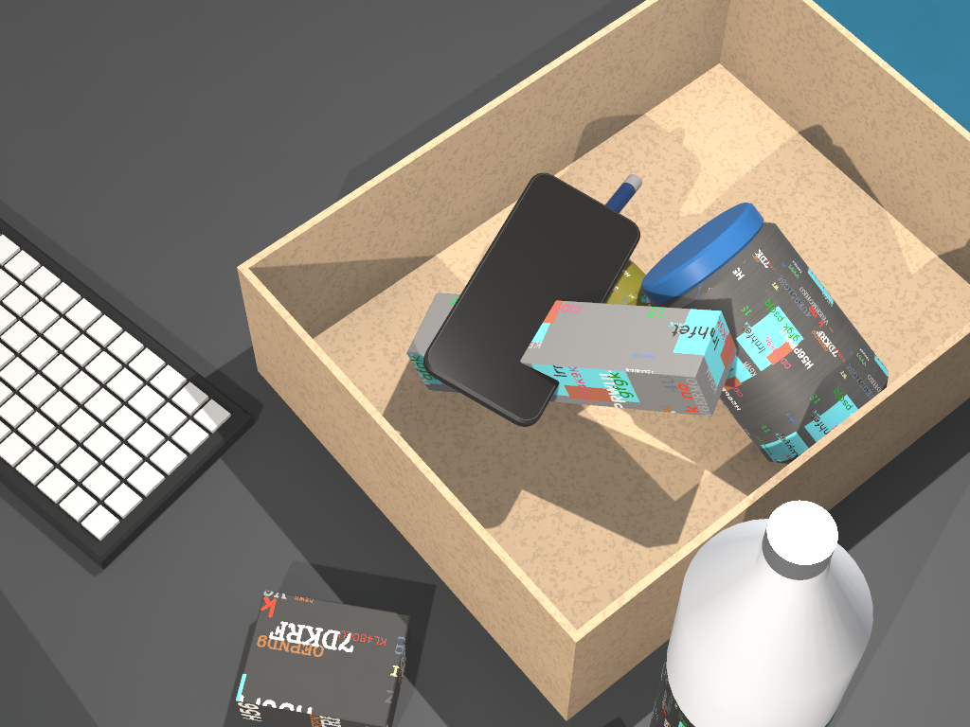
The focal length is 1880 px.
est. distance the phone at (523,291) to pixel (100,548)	29.3 centimeters
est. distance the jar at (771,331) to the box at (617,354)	9.2 centimeters
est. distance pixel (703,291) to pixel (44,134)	48.9 centimeters
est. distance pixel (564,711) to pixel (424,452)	18.8 centimeters
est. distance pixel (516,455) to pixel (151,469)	22.3 centimeters
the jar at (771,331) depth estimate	107.6 centimeters
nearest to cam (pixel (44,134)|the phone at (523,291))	the phone at (523,291)
